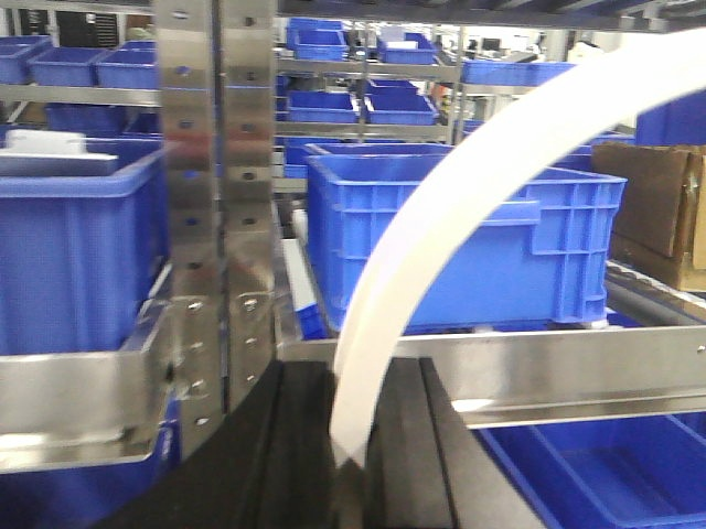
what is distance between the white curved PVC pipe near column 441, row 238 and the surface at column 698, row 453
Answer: 112.6 cm.
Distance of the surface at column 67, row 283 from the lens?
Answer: 46.9 cm.
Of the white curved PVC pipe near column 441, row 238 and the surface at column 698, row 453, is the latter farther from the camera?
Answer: Yes.
